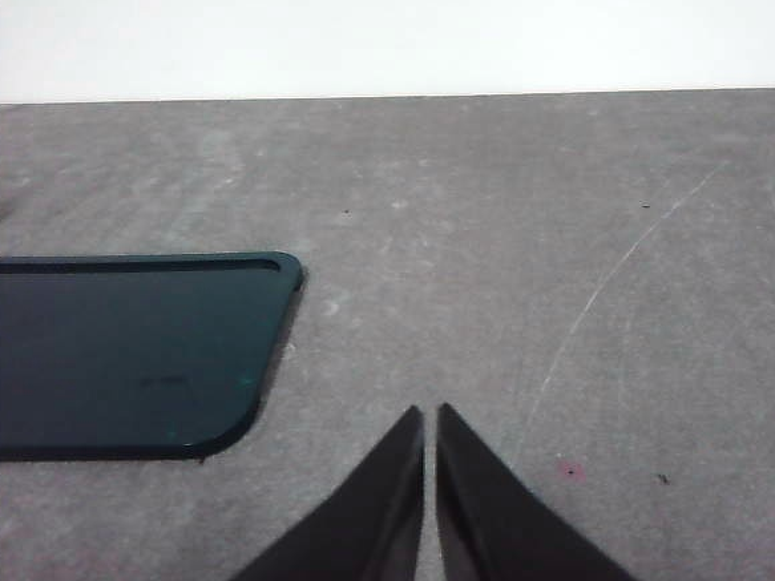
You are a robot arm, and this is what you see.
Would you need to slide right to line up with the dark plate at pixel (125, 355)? no
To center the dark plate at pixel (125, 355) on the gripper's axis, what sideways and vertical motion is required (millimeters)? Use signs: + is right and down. (-158, 78)
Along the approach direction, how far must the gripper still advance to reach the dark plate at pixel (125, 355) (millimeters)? 176
